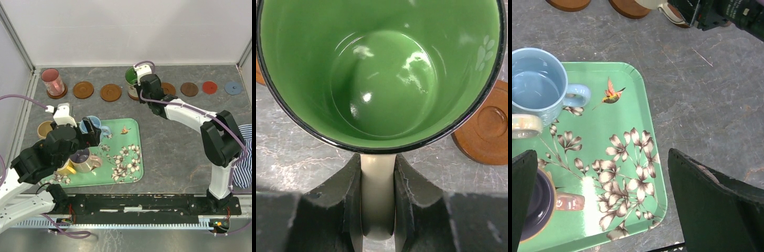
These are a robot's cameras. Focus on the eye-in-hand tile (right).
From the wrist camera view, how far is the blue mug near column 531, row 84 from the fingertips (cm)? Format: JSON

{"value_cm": 27.2}

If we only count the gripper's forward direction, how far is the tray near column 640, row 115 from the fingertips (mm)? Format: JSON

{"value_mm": 216}

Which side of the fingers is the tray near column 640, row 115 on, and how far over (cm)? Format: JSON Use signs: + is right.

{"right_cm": 7.4}

